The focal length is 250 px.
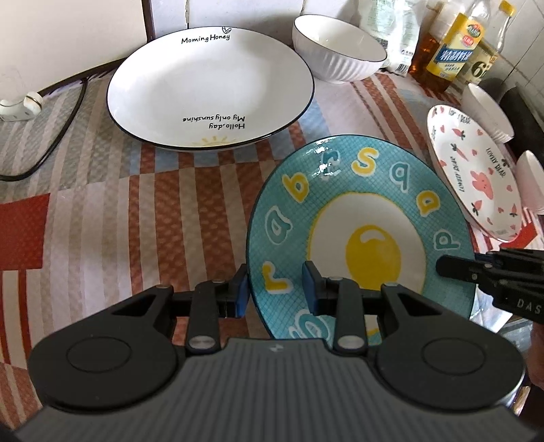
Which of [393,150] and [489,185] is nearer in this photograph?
[393,150]

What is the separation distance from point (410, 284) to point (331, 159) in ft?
0.405

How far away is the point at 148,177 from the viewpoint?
0.206 metres

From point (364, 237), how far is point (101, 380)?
0.198m

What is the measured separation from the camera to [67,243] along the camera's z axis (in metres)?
0.168

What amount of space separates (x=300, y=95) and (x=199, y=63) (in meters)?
0.142

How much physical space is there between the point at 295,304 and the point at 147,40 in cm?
33.1

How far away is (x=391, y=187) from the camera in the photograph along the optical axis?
8.22 inches

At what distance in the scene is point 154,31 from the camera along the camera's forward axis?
0.771ft

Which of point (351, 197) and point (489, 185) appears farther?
point (489, 185)

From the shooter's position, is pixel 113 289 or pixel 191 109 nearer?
pixel 113 289

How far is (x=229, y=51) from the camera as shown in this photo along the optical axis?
26.9 centimetres

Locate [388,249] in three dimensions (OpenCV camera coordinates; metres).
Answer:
(0.096, 0.032, 0.199)

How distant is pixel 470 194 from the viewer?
0.848 feet

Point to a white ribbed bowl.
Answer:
(336, 51)

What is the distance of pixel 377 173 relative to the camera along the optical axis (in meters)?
0.207

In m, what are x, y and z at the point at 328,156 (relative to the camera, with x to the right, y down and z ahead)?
(0.042, -0.043, 0.194)

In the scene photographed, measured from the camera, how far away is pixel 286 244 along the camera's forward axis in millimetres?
170
